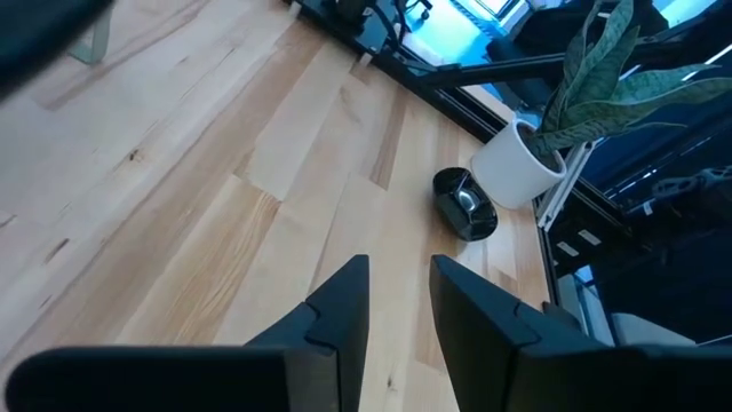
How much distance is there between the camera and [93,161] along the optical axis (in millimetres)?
230

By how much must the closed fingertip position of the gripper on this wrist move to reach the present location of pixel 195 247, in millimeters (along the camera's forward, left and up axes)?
(126, 121, -5)

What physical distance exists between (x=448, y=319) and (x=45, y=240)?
8.57 inches

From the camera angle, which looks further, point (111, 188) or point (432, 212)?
point (432, 212)

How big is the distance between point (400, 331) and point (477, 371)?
0.222 m

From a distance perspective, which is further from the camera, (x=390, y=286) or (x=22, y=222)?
(x=390, y=286)

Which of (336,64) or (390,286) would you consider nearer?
(390,286)

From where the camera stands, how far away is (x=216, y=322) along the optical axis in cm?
21.8

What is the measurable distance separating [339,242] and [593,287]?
2.330 meters

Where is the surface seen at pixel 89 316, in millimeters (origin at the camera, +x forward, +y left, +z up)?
(187, 142, -54)

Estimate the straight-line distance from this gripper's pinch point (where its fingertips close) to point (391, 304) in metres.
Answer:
0.195

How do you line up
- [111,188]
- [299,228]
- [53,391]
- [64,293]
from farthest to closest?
1. [299,228]
2. [111,188]
3. [64,293]
4. [53,391]

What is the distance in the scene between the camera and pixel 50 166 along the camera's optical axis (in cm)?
21.5

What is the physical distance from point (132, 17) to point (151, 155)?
15.0cm

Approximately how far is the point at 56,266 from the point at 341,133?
10.17 inches

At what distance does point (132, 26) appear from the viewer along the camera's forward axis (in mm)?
309

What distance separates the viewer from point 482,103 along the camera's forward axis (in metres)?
0.595

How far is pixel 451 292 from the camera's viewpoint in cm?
8.6

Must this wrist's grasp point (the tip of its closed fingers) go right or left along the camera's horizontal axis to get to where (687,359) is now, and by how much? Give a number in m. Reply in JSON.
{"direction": "right", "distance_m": 0.020}

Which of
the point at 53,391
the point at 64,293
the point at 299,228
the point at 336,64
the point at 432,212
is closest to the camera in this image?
the point at 53,391

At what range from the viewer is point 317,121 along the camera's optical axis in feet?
1.223

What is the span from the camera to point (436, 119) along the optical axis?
0.518 metres

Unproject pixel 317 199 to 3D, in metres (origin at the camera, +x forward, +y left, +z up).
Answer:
(0.315, 0.043, 0.009)

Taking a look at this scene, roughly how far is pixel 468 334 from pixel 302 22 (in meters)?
0.480

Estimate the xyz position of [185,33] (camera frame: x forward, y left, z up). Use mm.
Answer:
(339, 168, 163)

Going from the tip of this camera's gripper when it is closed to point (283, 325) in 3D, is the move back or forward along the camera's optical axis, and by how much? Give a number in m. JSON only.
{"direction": "back", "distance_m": 0.044}

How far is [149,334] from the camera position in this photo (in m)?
0.196
